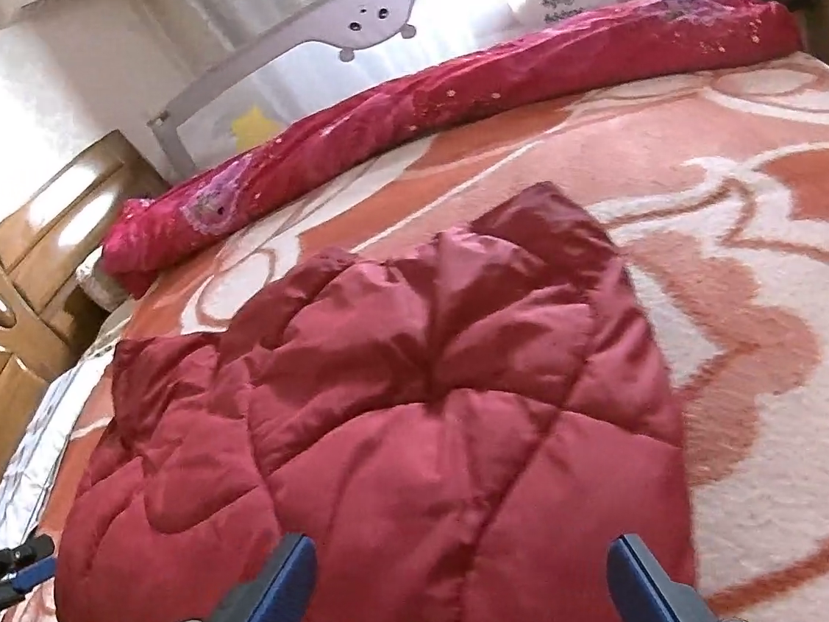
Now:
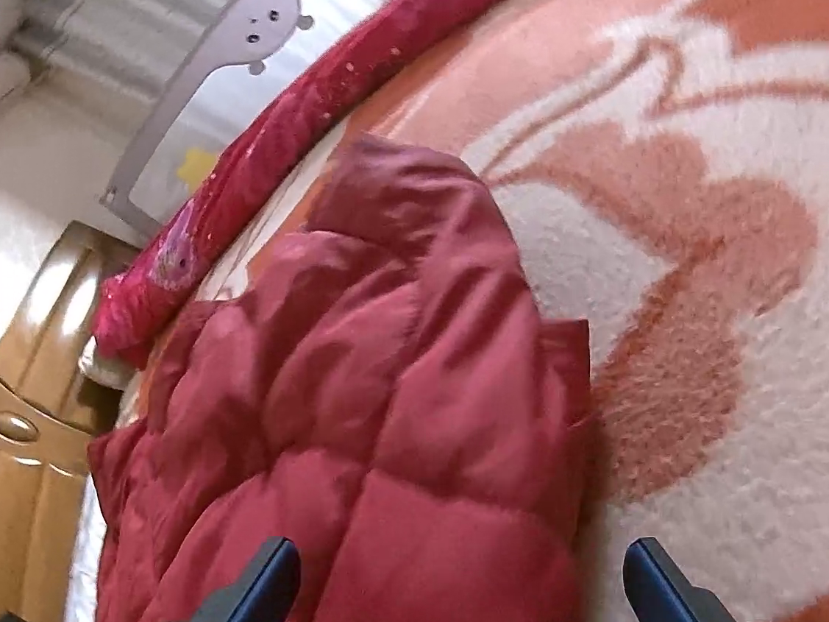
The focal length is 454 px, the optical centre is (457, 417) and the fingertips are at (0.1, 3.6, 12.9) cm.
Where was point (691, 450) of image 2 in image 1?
[722, 465]
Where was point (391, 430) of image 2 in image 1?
[588, 388]
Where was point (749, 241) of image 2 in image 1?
[775, 350]
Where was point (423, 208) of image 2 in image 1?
[590, 255]
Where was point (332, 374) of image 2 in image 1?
[530, 342]
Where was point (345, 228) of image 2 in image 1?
[526, 245]
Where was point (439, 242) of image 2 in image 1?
[606, 284]
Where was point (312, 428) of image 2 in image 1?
[500, 375]
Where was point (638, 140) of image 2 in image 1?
[711, 258]
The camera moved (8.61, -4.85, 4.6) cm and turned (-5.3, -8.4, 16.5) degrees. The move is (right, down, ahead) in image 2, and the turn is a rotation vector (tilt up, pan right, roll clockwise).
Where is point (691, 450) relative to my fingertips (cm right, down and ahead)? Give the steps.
Match in image 1: (722, 465)
Lens distortion: too large to triangulate
Depth ~ 13.8 cm
Right of the camera ~ 7.9 cm
Down from the camera ~ 1.1 cm
From the fingertips = (right, down, depth) - fingertips = (7.9, 1.1, 13.8) - (0.1, 3.6, 12.9) = (7.8, -2.5, 0.9) cm
Would the fingertips close on that exact spot? no
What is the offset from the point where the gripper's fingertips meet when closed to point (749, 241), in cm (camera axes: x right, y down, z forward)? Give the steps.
Match in image 1: (775, 350)
Lens distortion: too large to triangulate
Depth ~ 14.4 cm
Right of the camera ~ 11.7 cm
Down from the camera ~ -7.0 cm
From the fingertips = (right, down, depth) - fingertips = (11.7, -7.0, 14.4) - (0.1, 3.6, 12.9) = (11.6, -10.6, 1.5) cm
Would the fingertips close on that exact spot? no
